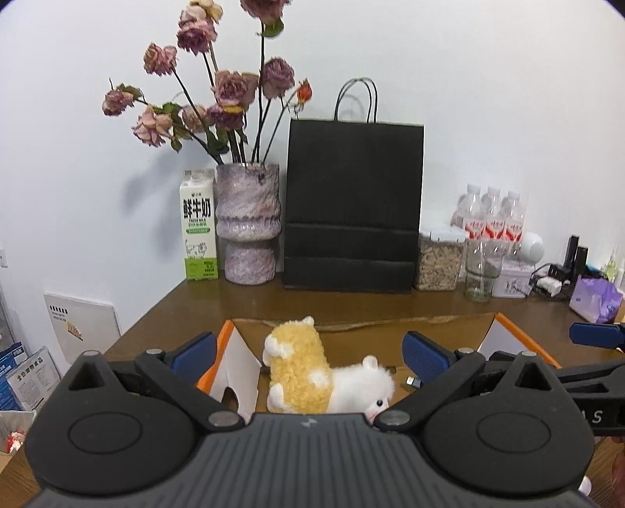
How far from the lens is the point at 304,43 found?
52.8 centimetres

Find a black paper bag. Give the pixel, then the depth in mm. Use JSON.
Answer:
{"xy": [354, 207], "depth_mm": 530}

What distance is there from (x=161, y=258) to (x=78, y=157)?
0.438 m

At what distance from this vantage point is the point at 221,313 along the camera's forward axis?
1.544 ft

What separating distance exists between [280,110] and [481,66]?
0.515 meters

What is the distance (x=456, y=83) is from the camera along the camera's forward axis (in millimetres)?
528

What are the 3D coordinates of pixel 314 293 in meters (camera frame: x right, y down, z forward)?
(0.008, 0.062, 0.561)

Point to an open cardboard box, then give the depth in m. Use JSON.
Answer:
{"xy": [371, 324], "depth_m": 0.313}

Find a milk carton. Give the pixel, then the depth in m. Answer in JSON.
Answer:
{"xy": [198, 227], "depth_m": 0.574}

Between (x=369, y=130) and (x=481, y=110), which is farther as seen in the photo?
(x=481, y=110)

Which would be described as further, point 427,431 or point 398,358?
point 398,358

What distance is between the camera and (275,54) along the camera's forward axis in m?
0.540

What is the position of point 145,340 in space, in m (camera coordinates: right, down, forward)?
(-0.244, 0.116, 0.370)

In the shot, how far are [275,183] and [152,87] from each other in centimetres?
45.1

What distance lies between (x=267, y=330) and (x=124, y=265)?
64.5 centimetres

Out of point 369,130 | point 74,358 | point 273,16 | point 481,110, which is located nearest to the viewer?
point 273,16

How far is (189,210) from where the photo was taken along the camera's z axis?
1.840 feet

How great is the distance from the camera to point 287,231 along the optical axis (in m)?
0.550

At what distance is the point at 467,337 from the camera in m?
0.325

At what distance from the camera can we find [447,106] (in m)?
0.550
